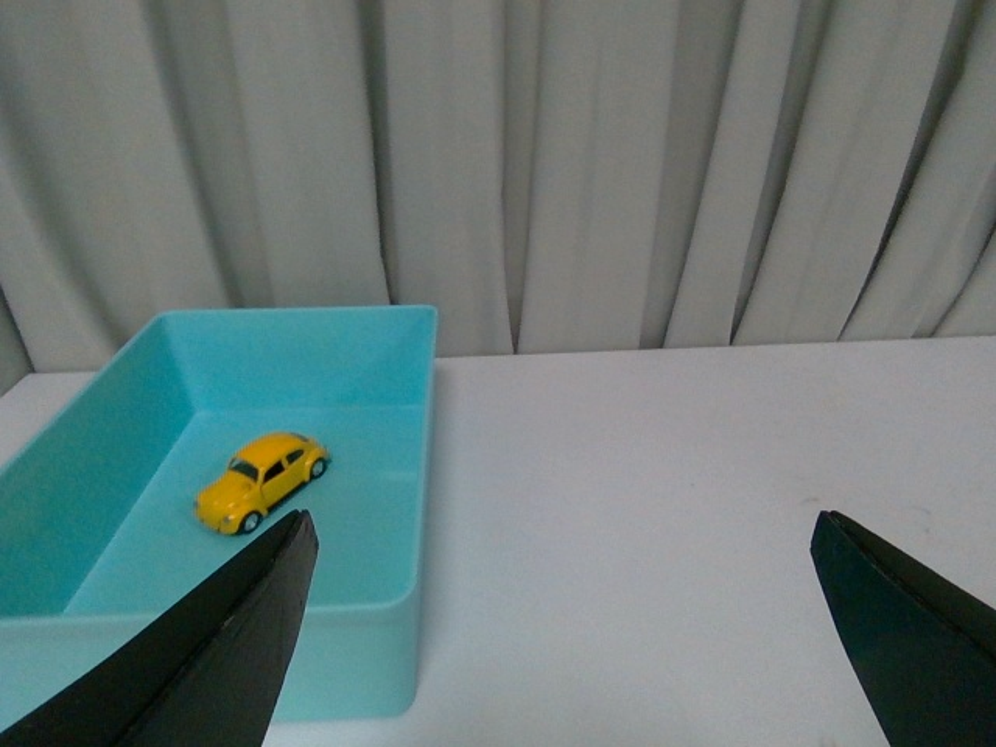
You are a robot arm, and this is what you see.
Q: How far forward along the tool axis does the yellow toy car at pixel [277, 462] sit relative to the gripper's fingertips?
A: 278 millimeters
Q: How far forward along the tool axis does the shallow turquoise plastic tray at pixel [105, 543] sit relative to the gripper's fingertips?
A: 240 millimeters
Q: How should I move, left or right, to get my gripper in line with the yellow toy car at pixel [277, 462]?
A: left
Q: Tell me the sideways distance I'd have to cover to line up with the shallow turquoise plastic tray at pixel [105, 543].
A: left 284 millimeters
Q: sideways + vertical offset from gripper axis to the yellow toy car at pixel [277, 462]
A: left 166 millimeters, then down 202 millimeters
